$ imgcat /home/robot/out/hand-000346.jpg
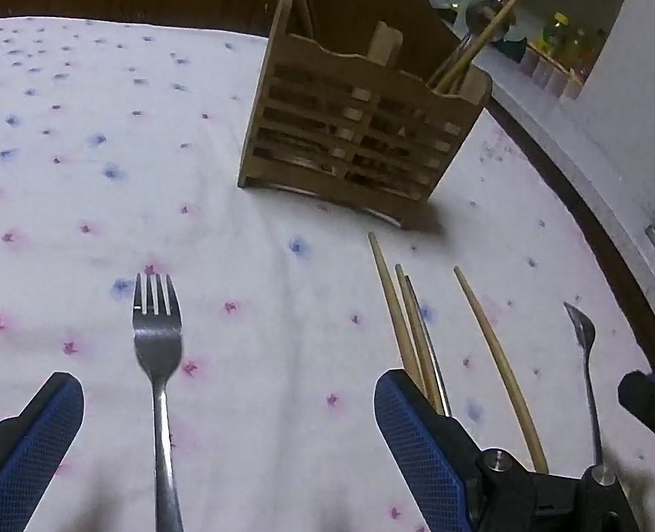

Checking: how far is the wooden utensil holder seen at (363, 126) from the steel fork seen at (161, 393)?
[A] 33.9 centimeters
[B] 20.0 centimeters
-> B
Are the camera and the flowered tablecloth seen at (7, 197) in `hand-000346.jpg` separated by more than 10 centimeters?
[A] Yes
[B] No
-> A
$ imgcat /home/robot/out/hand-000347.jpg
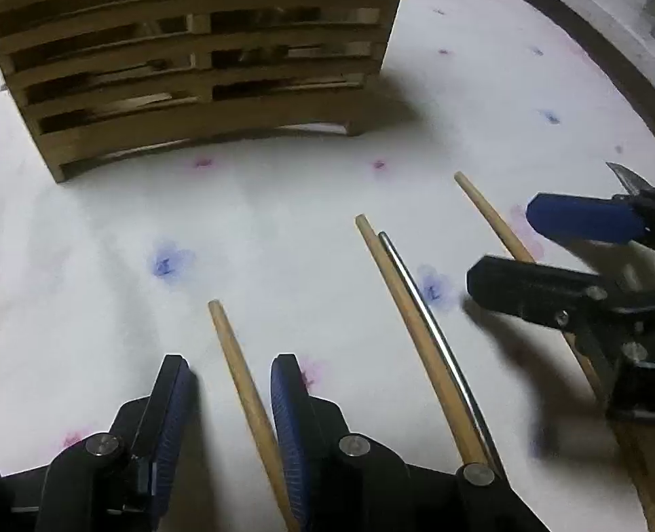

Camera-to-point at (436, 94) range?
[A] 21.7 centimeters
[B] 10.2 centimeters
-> A
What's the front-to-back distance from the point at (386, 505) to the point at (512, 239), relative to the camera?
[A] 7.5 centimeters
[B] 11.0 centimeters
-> B
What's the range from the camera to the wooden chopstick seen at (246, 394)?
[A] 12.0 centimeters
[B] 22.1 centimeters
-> A
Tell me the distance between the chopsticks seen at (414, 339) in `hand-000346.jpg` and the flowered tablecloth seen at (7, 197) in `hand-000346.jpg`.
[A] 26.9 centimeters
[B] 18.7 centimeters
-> A
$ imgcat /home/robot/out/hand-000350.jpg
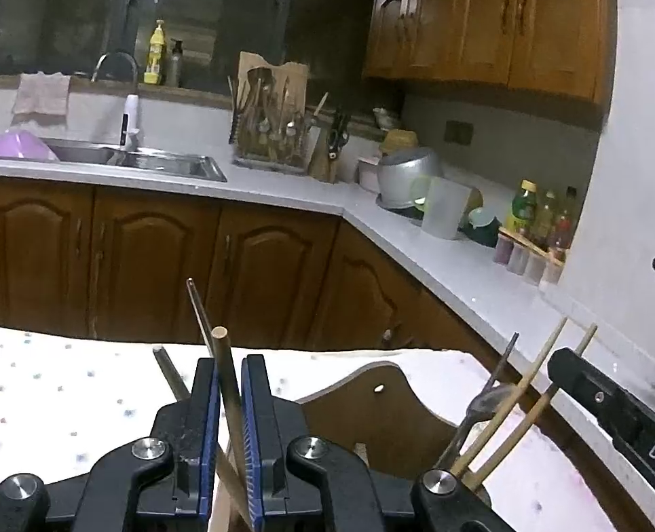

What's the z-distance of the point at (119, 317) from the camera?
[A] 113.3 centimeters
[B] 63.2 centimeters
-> A
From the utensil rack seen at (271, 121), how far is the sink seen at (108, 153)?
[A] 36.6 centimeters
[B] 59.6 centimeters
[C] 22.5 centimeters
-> B
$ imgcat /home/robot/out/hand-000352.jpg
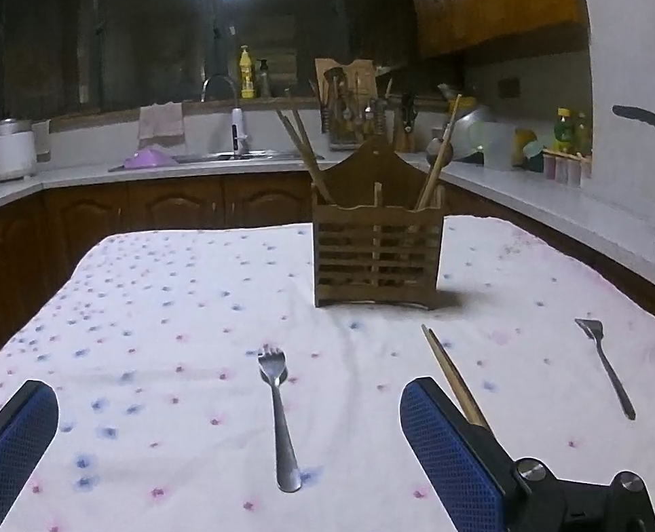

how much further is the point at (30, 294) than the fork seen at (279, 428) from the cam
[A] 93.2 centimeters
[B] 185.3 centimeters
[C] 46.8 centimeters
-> A
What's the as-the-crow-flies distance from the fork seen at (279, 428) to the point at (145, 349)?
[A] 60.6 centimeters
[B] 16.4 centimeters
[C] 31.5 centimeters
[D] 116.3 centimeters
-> B
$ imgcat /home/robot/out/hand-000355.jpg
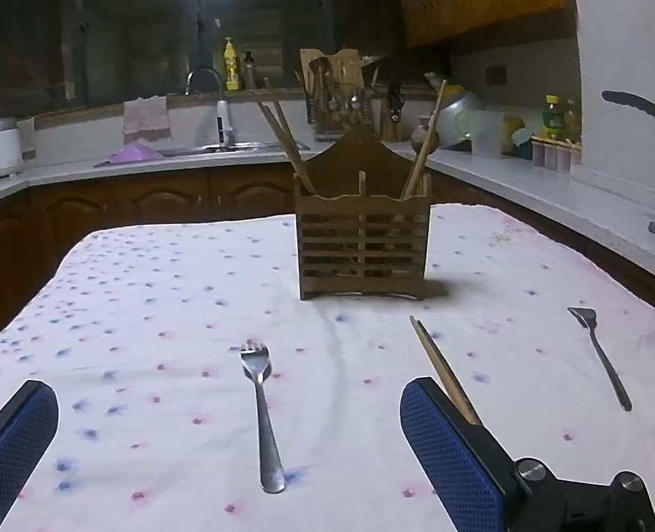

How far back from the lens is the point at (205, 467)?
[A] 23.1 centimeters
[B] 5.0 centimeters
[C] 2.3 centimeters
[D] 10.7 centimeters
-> A
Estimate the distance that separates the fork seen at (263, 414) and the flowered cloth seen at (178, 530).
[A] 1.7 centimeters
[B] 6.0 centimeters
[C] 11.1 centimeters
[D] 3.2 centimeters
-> C
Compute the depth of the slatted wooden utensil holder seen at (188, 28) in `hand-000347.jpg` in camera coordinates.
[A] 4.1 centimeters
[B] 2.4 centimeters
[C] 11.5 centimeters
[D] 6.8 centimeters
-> C
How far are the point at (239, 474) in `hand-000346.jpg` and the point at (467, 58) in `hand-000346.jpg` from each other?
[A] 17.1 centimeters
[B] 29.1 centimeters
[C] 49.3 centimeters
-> B
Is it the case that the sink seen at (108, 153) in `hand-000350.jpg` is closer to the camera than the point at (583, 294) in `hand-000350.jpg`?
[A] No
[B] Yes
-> A
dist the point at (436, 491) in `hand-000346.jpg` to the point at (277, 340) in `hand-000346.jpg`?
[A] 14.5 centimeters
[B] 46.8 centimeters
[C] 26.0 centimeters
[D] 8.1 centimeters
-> A
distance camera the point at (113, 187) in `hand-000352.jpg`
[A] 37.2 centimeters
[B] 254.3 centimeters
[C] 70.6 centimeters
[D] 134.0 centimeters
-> D
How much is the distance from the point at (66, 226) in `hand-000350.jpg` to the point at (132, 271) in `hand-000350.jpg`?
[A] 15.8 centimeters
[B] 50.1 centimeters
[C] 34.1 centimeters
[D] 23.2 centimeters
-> D
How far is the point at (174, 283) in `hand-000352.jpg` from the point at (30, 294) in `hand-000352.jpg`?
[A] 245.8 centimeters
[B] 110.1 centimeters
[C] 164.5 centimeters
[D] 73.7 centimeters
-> B
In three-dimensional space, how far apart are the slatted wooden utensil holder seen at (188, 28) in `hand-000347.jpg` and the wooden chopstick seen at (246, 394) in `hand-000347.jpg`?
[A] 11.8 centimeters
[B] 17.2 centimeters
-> A
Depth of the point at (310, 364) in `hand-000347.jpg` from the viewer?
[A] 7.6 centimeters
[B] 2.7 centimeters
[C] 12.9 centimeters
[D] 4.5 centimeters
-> C
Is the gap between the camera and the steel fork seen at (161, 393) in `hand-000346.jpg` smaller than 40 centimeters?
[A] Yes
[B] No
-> A
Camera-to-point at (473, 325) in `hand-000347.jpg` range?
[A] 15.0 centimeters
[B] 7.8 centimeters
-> A
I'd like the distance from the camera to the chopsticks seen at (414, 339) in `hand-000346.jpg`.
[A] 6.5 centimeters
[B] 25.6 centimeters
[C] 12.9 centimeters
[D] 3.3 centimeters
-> B
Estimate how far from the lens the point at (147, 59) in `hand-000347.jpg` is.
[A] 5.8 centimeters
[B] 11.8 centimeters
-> B
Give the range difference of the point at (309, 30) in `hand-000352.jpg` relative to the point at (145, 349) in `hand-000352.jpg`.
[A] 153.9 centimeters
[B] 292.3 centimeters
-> A
